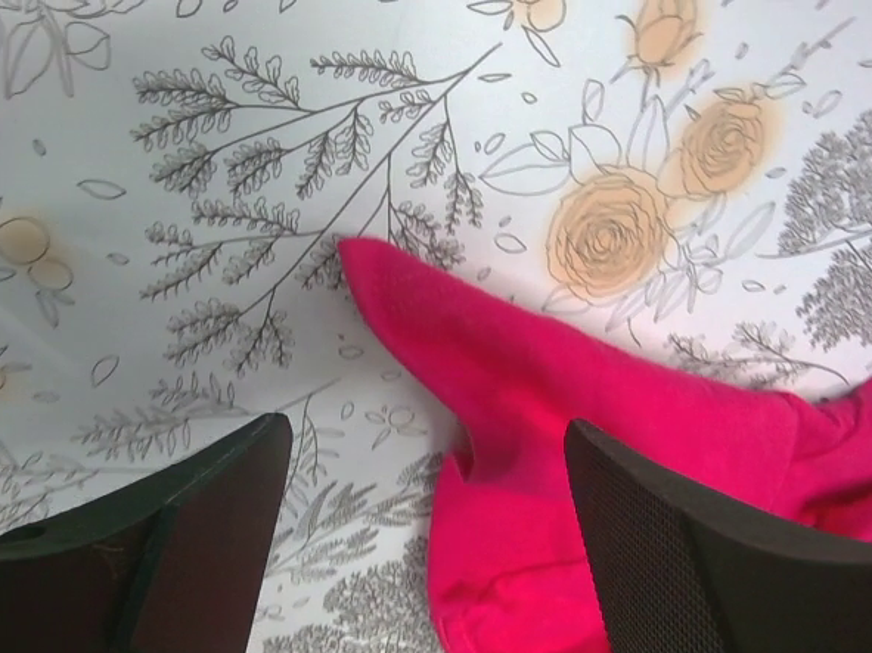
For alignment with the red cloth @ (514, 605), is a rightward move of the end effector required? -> yes
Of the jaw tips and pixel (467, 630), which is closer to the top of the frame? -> the jaw tips
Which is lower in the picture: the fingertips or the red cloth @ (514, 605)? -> the red cloth @ (514, 605)
